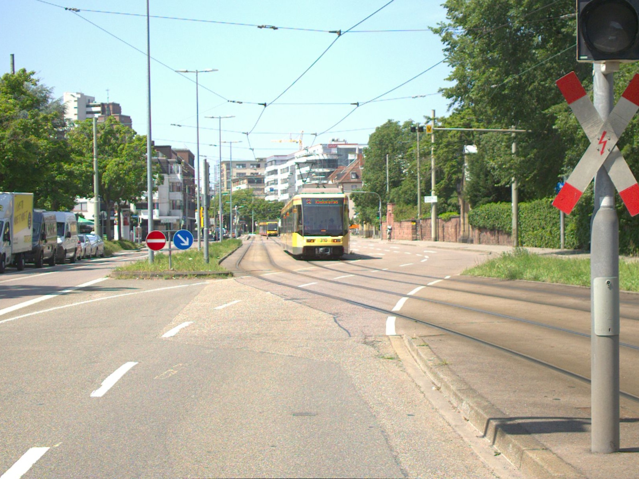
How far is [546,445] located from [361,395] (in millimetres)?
3600

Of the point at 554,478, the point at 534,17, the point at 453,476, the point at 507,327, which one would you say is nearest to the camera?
the point at 554,478

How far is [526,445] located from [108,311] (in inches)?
615

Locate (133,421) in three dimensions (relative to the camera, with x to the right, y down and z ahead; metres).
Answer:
(-1.43, 1.39, 10.48)

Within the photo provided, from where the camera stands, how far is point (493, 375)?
12.5m

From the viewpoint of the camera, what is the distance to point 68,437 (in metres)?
9.73

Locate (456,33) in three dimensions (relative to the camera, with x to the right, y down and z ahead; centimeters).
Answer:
(571, -856, 5729)

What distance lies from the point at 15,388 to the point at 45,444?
336 centimetres

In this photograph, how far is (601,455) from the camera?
316 inches

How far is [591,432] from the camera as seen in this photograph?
29.6ft

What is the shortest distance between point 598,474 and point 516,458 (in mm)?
1206

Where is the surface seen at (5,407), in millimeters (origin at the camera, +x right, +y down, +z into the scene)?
(-2587, 1375, 11245)

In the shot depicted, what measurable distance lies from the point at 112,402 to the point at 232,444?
2.66 meters

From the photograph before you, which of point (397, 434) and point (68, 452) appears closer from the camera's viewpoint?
point (68, 452)

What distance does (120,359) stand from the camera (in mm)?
15278

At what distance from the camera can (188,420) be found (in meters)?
10.5

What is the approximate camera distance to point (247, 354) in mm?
15676

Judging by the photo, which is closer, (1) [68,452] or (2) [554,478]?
(2) [554,478]

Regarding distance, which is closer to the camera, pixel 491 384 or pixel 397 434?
pixel 397 434

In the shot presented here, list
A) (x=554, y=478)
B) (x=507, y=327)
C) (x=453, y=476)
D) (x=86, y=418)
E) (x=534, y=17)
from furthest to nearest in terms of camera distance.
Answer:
(x=534, y=17) → (x=507, y=327) → (x=86, y=418) → (x=453, y=476) → (x=554, y=478)

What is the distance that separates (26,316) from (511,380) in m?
12.0

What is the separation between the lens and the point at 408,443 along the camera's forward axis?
9433 mm

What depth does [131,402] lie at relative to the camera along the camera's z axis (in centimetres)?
1168
